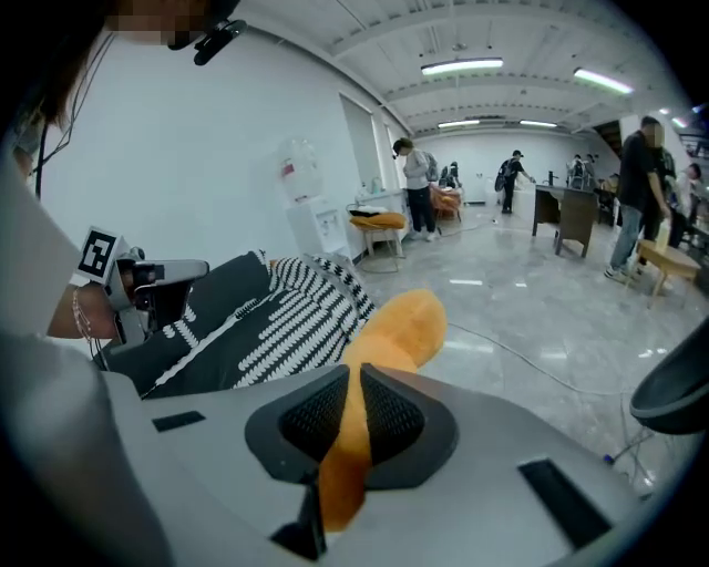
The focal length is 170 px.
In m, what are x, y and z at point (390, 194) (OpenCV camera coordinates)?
(0.409, -1.103, 1.879)

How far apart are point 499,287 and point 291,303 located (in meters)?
1.47

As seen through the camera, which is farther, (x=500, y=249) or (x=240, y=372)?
(x=500, y=249)

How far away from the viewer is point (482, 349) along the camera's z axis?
70.4 cm

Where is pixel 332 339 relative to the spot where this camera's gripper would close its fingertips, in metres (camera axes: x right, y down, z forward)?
(-0.088, 0.163, 0.544)

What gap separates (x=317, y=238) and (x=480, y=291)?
1305mm

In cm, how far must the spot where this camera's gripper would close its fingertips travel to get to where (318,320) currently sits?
57.4

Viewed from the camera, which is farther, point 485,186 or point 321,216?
point 485,186

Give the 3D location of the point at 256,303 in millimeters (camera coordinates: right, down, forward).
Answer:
(-586, 110, 900)

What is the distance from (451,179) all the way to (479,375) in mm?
5162

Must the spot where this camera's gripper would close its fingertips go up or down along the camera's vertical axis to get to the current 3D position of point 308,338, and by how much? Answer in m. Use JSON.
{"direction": "down", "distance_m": 0.141}

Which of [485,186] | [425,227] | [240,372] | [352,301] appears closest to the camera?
[240,372]

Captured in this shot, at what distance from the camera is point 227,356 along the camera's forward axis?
0.53 meters

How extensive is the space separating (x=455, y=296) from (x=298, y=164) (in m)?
1.51

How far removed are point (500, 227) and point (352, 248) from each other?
8.896ft

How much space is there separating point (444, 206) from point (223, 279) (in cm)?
382.9

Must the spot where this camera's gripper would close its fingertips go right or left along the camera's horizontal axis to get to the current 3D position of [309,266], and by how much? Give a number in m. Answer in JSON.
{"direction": "left", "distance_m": 0.241}

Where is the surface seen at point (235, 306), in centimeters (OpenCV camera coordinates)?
(-67.1, 11.6, 81.3)

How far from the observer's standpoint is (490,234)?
2.21 meters

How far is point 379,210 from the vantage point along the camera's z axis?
66.21 inches

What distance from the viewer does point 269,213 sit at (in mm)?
1076

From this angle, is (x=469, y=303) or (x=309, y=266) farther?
(x=469, y=303)

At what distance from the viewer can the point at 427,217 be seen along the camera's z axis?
7.824ft

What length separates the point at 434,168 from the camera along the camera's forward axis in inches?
82.18

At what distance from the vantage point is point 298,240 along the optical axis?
4.346 ft

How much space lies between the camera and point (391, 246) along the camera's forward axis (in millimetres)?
2478

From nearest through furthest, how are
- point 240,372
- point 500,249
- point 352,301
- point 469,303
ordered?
point 240,372, point 352,301, point 469,303, point 500,249
